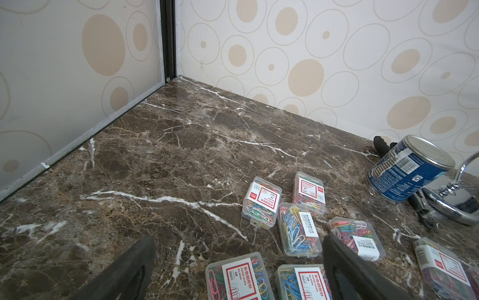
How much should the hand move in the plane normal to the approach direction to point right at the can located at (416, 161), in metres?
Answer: 0.340 metres right / 0.075 metres down.
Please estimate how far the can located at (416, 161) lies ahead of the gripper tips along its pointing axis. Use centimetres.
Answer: 21.0 centimetres.
